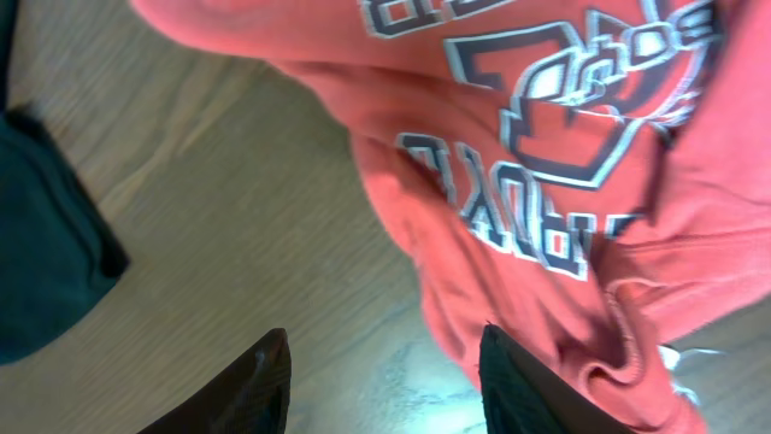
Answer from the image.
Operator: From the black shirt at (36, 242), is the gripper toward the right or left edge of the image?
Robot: right
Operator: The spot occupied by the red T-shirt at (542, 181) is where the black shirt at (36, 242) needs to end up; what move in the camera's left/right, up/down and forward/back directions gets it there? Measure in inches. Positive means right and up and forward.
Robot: (12.9, 1.4, -4.1)
